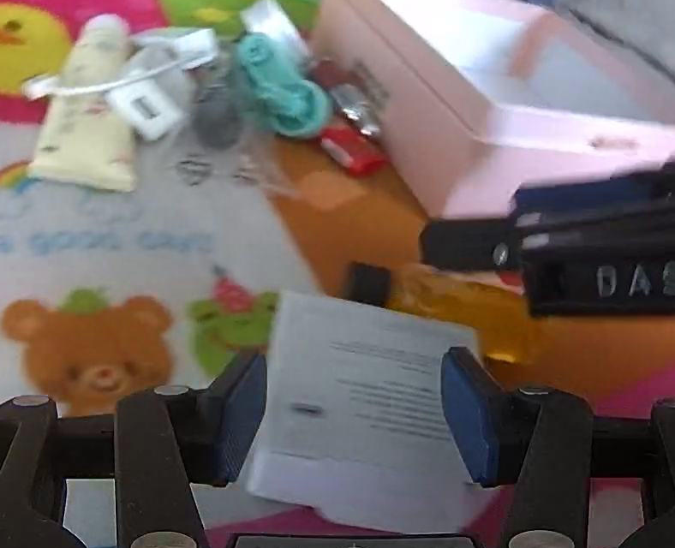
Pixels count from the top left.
Operator: Which one is more distant from the lens: pixel (42, 22) or pixel (630, 28)?
Robot: pixel (630, 28)
Operator: Could you check if pixel (27, 146) is closer to the camera than 5 inches? True or false?
Robot: false
Operator: Compute the norm of the vector from pixel (27, 146) to pixel (42, 22). (in inches)
Robot: 5.9 inches
